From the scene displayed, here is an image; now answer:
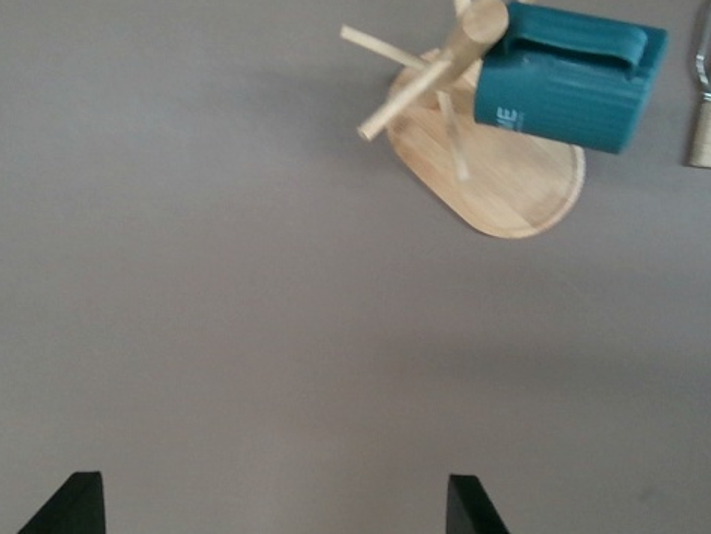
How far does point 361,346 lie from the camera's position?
64.6 cm

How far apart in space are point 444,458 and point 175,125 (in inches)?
18.62

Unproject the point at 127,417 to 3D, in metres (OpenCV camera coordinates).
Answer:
(-0.269, 0.177, 0.661)

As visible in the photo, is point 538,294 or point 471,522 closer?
point 471,522

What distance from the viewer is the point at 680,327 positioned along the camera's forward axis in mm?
639

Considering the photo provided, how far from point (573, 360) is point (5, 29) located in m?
0.71

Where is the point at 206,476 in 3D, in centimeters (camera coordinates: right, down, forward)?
(-17.7, 24.8, 67.1)

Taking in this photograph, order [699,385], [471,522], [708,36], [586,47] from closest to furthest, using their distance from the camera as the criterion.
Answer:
[471,522]
[586,47]
[708,36]
[699,385]

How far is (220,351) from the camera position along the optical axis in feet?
2.13

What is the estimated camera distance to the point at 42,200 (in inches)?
24.64

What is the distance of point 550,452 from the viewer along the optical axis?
0.66 m

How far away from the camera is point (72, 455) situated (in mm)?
669

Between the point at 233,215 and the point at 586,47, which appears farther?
the point at 233,215

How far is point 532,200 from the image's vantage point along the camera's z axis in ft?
2.01

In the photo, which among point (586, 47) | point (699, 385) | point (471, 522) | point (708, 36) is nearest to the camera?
point (471, 522)

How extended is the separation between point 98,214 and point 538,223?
0.47 metres

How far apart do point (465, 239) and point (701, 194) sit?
9.45 inches

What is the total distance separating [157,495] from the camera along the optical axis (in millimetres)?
675

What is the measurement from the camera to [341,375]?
65.1 cm

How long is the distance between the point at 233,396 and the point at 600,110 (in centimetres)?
47.6

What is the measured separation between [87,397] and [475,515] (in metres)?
0.64

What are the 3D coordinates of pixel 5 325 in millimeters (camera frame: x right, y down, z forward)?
(-409, 68, 646)

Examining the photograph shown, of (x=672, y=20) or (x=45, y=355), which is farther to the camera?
(x=45, y=355)
